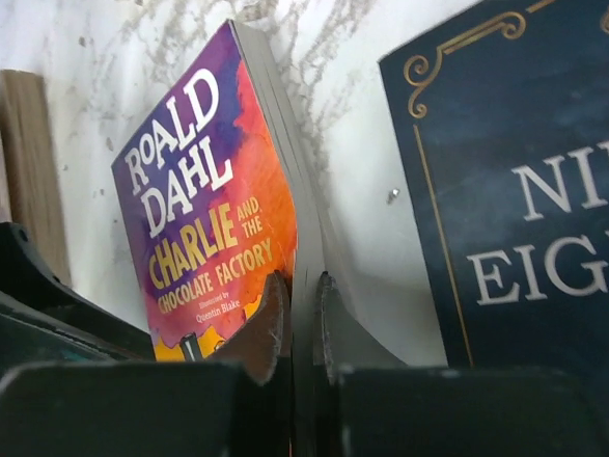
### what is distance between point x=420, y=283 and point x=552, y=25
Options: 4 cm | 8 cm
8 cm

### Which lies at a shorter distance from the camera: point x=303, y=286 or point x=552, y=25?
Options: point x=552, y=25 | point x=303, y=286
point x=552, y=25

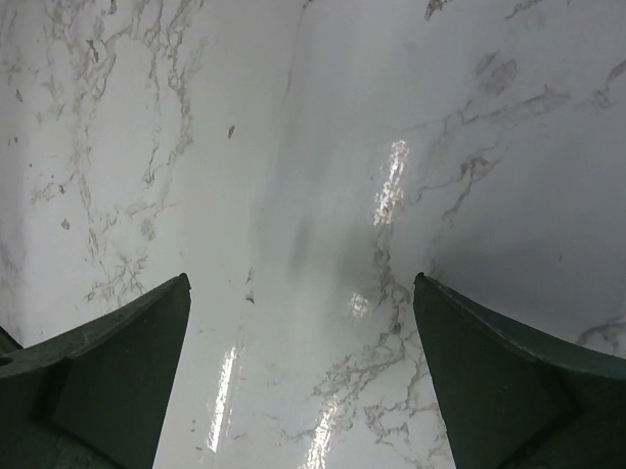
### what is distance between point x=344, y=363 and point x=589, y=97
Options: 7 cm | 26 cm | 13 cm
13 cm

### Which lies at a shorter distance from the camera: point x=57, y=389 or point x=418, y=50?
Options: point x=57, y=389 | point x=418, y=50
point x=57, y=389

